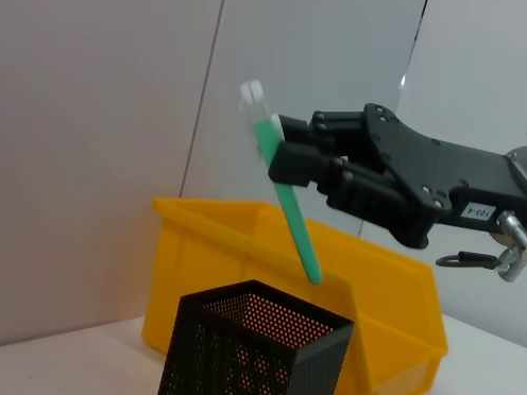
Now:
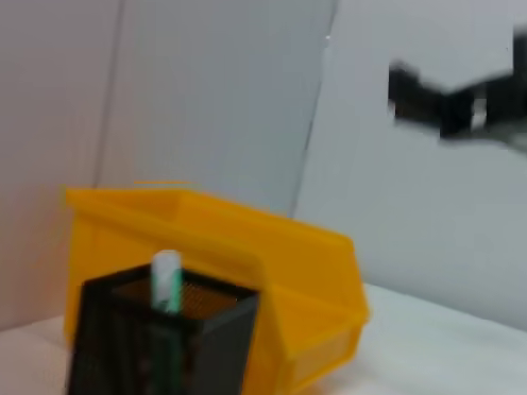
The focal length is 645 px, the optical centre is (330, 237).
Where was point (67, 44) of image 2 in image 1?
[170, 55]
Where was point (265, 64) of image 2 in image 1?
[352, 82]
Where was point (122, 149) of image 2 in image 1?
[212, 160]
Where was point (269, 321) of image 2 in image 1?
[354, 348]
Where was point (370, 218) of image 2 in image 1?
[445, 242]
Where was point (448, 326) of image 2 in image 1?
[524, 362]
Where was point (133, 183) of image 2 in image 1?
[218, 194]
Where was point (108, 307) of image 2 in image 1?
[204, 324]
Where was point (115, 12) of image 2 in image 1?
[217, 25]
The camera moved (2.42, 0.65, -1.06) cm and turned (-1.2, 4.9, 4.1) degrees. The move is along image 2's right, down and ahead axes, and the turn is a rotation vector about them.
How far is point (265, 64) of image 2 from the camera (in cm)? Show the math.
Same point in image 1: (352, 82)
Lens distortion: small
Without the rotation = (352, 82) rotated by (1.2, -4.9, -4.1) degrees = (285, 68)
Disparity in x = 285 - 265 = 20 px
Pixels from centre = 285 - 330 = -45 px
Depth = (focal length · move right - pixels from centre · move ahead) / disparity = (645 · 2.42 - (-45) · (-1.06)) / 20 = (1560.9 - 47.7) / 20 = 1513.2 / 20 = 75.7 cm
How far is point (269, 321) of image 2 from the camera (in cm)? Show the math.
Same point in image 1: (354, 348)
Lens distortion: small
Without the rotation = (354, 348) rotated by (1.2, -4.9, -4.1) degrees = (306, 334)
Disparity in x = 306 - 269 = 37 px
Pixels from centre = 306 - 330 = -24 px
Depth = (focal length · move right - pixels from centre · move ahead) / disparity = (645 · 2.42 - (-24) · (-1.06)) / 37 = (1560.9 - 25.44) / 37 = 1535.46 / 37 = 41.5 cm
